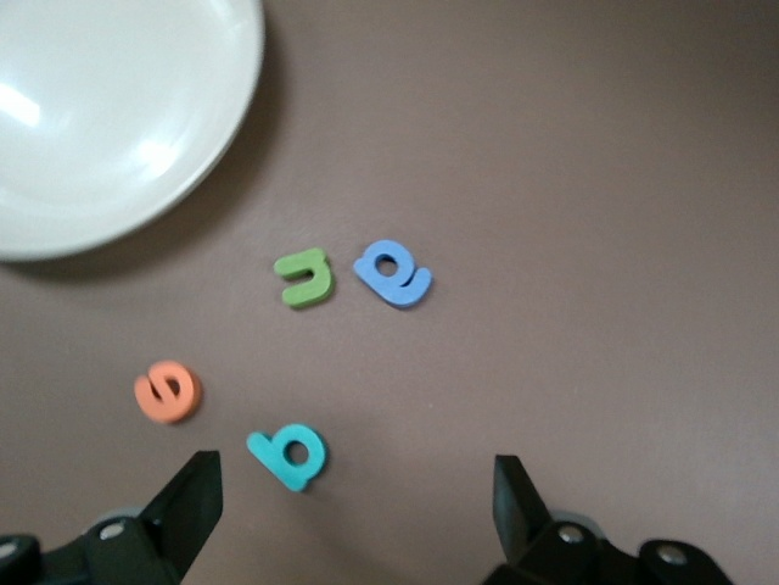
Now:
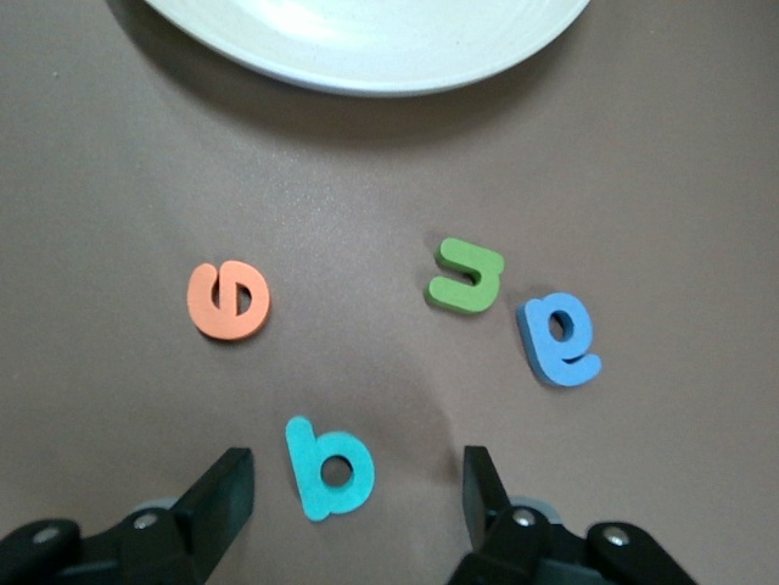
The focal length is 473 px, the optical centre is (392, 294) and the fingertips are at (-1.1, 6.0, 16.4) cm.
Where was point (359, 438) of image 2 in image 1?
[298, 423]
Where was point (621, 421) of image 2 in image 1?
[472, 298]
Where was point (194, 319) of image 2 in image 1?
[153, 417]
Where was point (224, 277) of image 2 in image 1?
[154, 377]
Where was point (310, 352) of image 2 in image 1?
[238, 389]
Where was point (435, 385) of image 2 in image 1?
[327, 359]
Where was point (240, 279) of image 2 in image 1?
[165, 372]
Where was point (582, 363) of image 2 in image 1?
[416, 279]
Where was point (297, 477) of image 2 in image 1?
[271, 470]
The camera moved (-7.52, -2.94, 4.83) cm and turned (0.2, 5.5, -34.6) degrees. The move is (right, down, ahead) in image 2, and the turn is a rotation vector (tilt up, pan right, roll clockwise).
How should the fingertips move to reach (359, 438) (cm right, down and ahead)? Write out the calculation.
Match in image 1: (298, 423)
Lens distortion: small
Corrected for the turn = (298, 423) rotated by (-0.2, -5.5, 34.6) degrees = (193, 336)
Disparity in x = 193 - 359 = -166 px
Pixels from centre = 193 - 392 = -199 px
Depth = (focal length * move right - pixels from centre * move ahead) / disparity = (473 * (-7.52) - (-199) * 4.83) / (-166) = (-3556.96 - (-961.17)) / (-166) = -2595.79 / (-166) = 15.6 cm
Right of the camera = (x - centre x) * depth / focal length = (359 - 392) * 15.6 / 473 = -1.1 cm
Down from the camera = (y - centre y) * depth / focal length = (438 - 294) * 15.6 / 473 = 4.7 cm
Offset = (right, down, depth) - fingertips = (-1.1, 4.7, 15.6) - (-1.1, 6.0, 16.4) = (0.0, -1.3, -0.8) cm
If I closed now, would that point be between the fingertips? maybe
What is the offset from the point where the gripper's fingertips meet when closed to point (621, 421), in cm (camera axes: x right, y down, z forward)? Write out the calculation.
Match in image 1: (472, 298)
Lens distortion: small
Corrected for the turn = (472, 298) rotated by (-0.2, -5.5, 34.6) degrees = (412, 331)
Disparity in x = 412 - 621 = -209 px
Pixels from centre = 412 - 392 = 20 px
Depth = (focal length * move right - pixels from centre * move ahead) / disparity = (473 * (-7.52) - 20 * 4.83) / (-209) = (-3556.96 - 96.6) / (-209) = -3653.56 / (-209) = 17.5 cm
Right of the camera = (x - centre x) * depth / focal length = (621 - 392) * 17.5 / 473 = 8.5 cm
Down from the camera = (y - centre y) * depth / focal length = (421 - 294) * 17.5 / 473 = 4.7 cm
Offset = (right, down, depth) - fingertips = (8.5, 4.7, 17.5) - (-1.1, 6.0, 16.4) = (9.6, -1.3, 1.1) cm
If I closed now, would that point be between the fingertips? no
